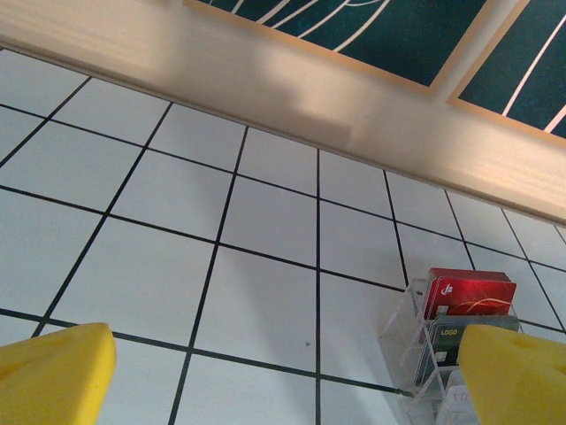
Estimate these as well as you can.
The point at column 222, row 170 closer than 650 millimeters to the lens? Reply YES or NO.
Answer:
YES.
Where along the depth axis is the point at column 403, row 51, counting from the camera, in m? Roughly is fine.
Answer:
0.42 meters.
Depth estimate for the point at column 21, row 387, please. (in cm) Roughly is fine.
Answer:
6 centimeters.
